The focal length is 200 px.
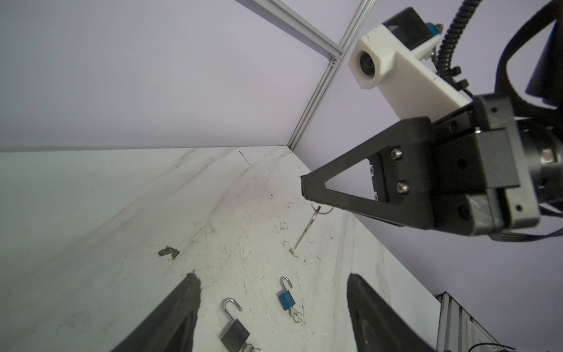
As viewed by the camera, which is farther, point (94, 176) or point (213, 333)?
point (94, 176)

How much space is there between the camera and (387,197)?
0.147 m

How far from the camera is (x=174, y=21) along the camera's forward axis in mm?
391

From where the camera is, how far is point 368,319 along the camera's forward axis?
3.03 inches

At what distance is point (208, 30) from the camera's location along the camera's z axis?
437mm

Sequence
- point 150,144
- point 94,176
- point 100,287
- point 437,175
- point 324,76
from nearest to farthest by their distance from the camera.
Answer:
point 437,175, point 100,287, point 94,176, point 150,144, point 324,76

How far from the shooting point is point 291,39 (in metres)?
0.580

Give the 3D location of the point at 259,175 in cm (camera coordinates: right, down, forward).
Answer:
(-5.4, 0.6, 62.3)

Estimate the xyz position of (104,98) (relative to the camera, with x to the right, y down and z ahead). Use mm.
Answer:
(-350, -143, 402)

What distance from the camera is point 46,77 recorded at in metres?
0.337

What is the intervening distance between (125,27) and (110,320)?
436 millimetres

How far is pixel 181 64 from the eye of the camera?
0.447m

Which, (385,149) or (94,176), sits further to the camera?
(94,176)

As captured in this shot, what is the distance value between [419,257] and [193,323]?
782 mm

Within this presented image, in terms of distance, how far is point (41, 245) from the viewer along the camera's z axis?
0.271m

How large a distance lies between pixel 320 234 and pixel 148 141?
0.511m

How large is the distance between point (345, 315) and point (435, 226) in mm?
372

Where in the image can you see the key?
(308, 227)
